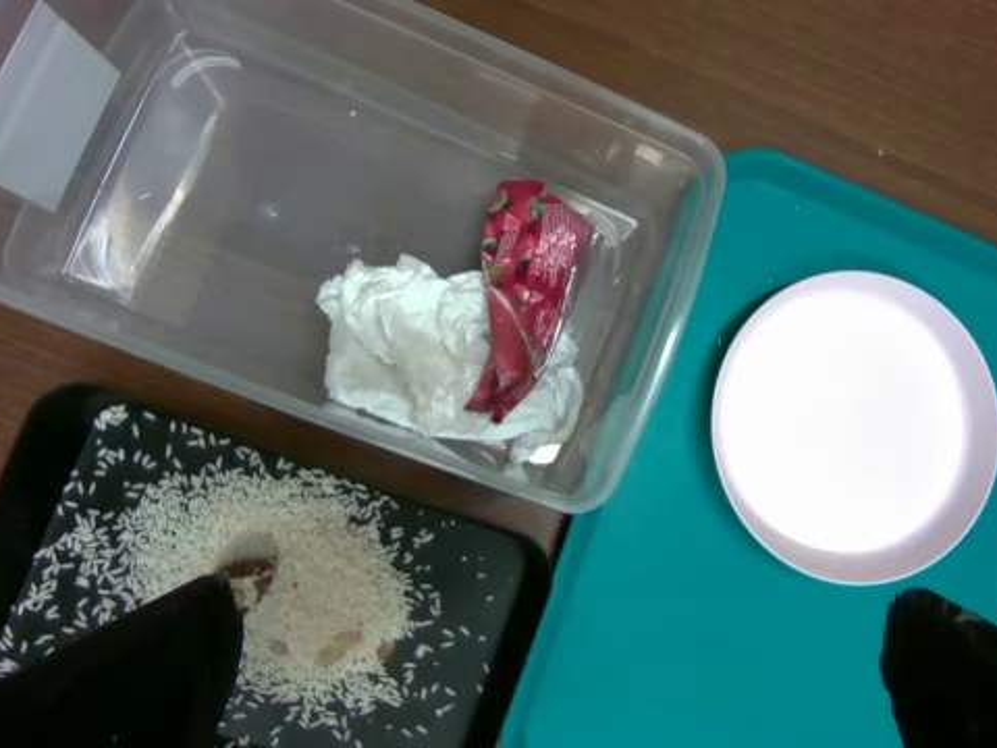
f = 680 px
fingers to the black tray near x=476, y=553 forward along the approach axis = 229 mm.
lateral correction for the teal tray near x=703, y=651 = Right.
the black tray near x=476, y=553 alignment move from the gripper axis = 50 mm left / 187 mm down.
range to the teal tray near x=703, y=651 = 398 mm.
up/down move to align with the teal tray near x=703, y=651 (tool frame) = 249 mm down.
